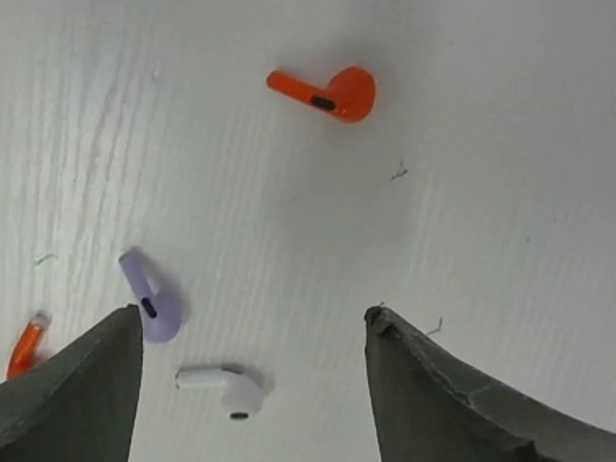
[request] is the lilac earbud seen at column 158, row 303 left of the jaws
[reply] Yes
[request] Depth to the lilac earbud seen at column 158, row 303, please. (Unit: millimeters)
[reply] Approx. 218 mm
